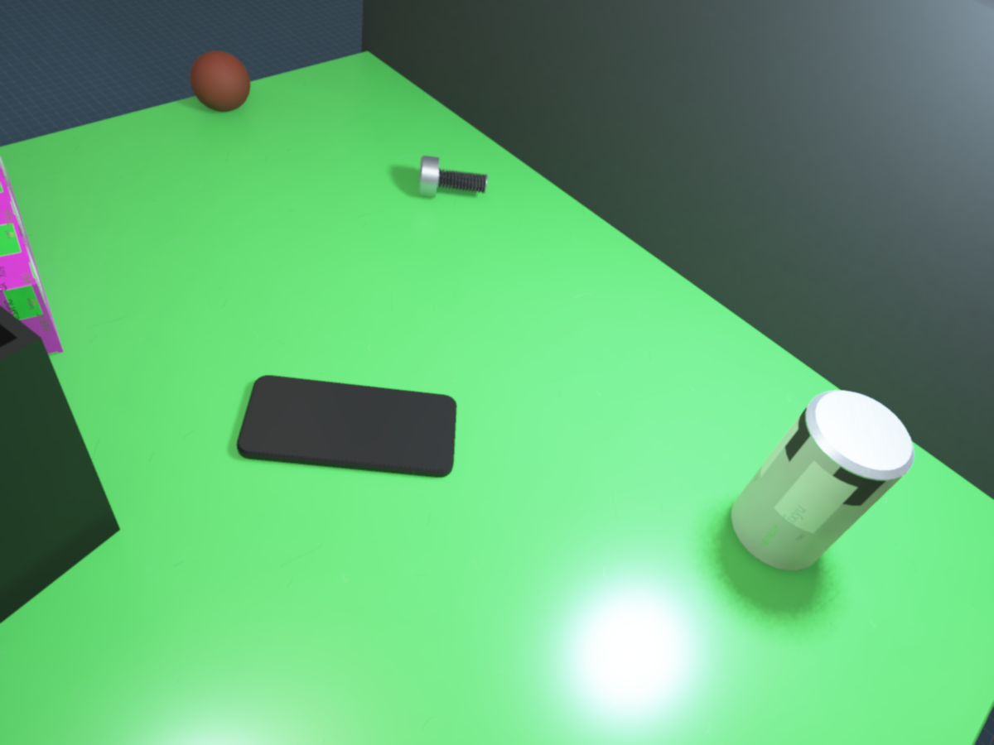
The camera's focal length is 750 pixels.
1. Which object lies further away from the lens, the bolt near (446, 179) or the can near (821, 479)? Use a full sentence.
Comparing how far the bolt near (446, 179) and the can near (821, 479) are from the camera, the farther is the bolt.
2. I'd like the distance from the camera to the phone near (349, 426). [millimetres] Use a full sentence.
Along the camera's viewing axis, the phone near (349, 426) is 523 mm out.
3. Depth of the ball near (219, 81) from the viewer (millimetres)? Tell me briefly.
The scene depth at the ball near (219, 81) is 721 mm.
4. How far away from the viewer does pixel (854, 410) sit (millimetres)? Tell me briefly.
The z-distance from the camera to pixel (854, 410) is 455 mm.
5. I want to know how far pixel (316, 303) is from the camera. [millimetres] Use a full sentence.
Relative to the camera, pixel (316, 303) sits at a depth of 608 mm.
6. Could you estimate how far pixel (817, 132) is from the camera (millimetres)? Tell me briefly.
The z-distance from the camera to pixel (817, 132) is 559 mm.
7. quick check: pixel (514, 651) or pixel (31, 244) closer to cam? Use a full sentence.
In the comparison between pixel (514, 651) and pixel (31, 244), the closer to the camera is pixel (514, 651).
